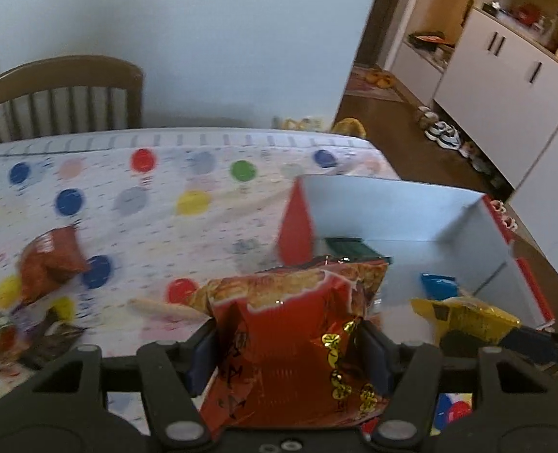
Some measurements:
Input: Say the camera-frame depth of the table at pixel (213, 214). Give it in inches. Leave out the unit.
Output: 18.5
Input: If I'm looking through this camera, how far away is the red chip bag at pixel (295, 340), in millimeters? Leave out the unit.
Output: 127
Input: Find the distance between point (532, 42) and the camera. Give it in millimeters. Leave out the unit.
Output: 1483
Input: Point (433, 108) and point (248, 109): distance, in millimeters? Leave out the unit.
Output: 1737
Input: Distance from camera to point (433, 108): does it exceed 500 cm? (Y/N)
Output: N
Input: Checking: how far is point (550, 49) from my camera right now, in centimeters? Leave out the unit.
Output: 155.3
